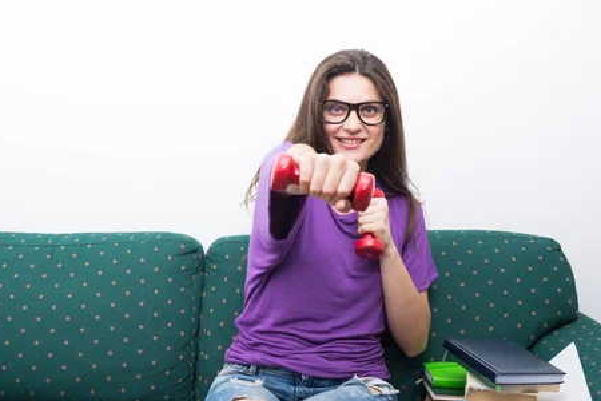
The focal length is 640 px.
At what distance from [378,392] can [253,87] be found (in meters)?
1.08

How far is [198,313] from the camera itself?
73.1 inches

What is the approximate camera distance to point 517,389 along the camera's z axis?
140 cm

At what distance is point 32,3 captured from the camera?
6.90ft

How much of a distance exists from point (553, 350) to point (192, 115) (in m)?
1.28

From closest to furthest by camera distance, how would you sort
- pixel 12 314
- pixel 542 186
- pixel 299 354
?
pixel 299 354 < pixel 12 314 < pixel 542 186

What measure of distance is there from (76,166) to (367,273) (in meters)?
1.10

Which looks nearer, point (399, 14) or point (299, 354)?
point (299, 354)

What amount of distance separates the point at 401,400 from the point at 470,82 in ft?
3.36

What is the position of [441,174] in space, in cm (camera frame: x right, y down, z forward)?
(46, -8, 211)

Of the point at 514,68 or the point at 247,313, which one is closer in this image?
the point at 247,313

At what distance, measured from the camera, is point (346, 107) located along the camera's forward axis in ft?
5.24

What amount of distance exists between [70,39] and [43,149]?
370mm

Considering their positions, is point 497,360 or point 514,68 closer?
point 497,360

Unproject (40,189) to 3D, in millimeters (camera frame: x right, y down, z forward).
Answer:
(-865, -38, 2114)

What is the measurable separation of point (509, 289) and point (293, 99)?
0.88 meters

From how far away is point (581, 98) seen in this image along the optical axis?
2.10 metres

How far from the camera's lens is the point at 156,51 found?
2105mm

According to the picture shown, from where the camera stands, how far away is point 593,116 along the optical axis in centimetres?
210

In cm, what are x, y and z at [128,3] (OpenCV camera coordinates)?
(-56, -64, 210)

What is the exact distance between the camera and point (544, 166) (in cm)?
211

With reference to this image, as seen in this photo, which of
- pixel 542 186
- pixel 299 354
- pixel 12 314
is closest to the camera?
pixel 299 354

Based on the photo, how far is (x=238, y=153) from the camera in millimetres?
2102
